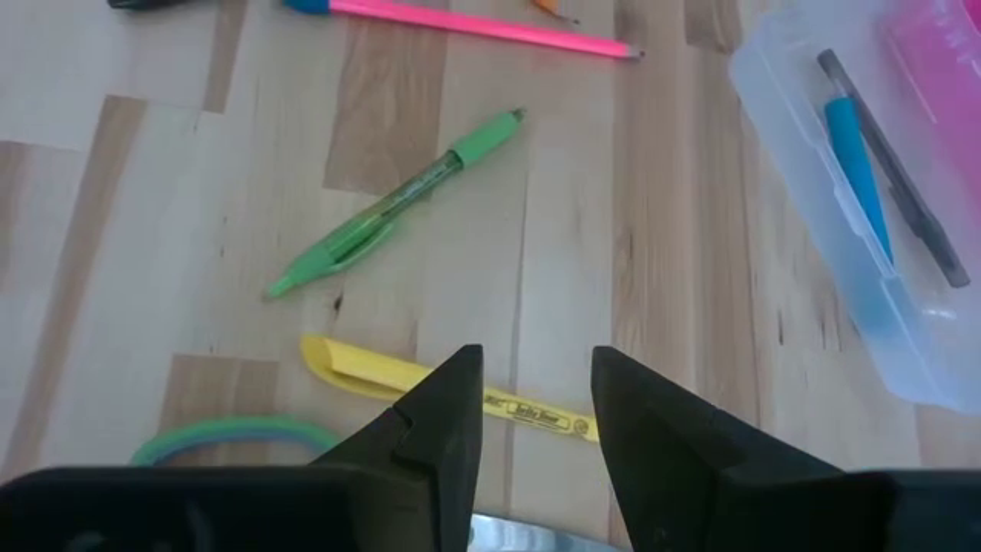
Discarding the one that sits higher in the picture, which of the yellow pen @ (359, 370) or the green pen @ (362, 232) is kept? the yellow pen
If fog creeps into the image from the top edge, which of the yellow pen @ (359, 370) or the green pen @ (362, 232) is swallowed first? the green pen
